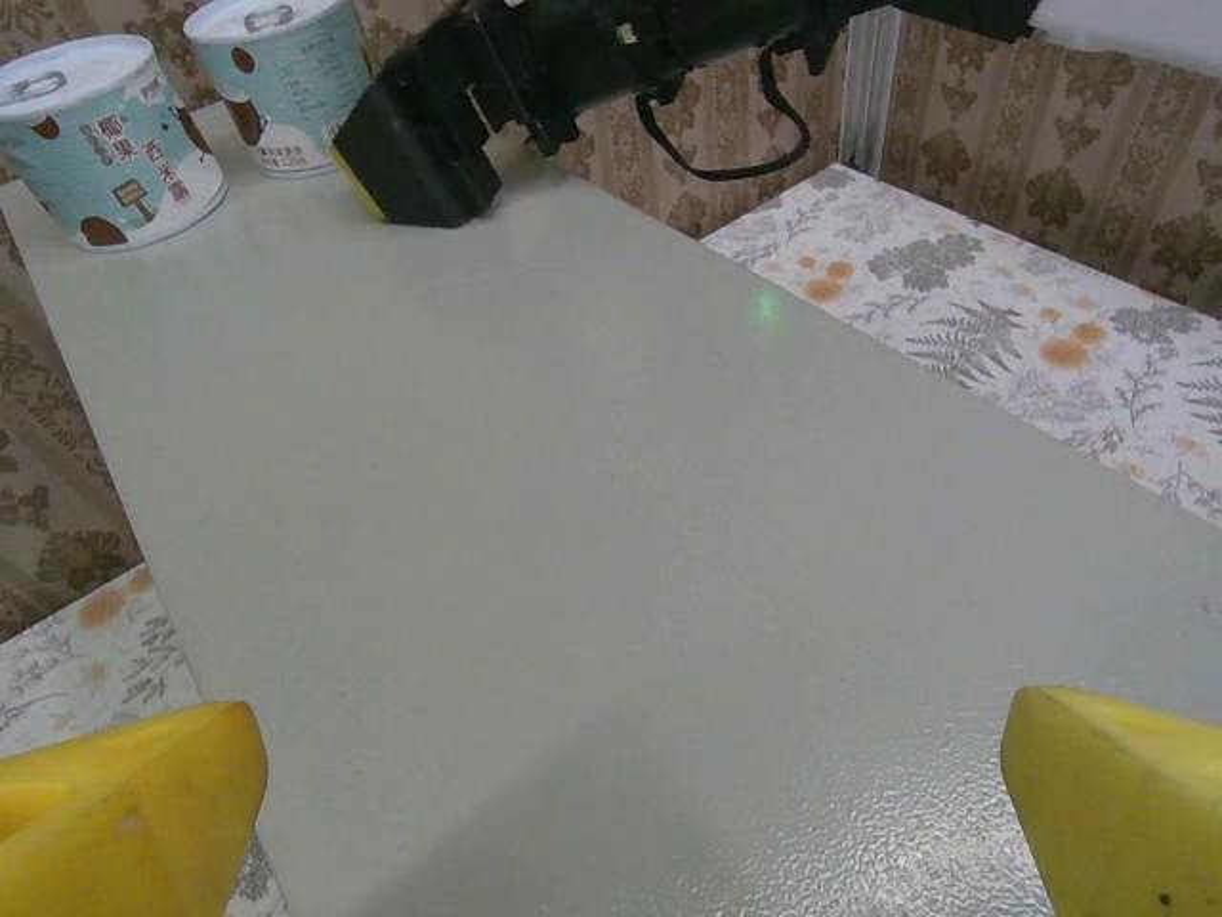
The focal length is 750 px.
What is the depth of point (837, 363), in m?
0.225
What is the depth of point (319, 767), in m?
0.164
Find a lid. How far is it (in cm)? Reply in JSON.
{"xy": [48, 81], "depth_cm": 30.6}
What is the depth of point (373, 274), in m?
0.292
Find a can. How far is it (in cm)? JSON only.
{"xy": [100, 134], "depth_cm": 29.8}
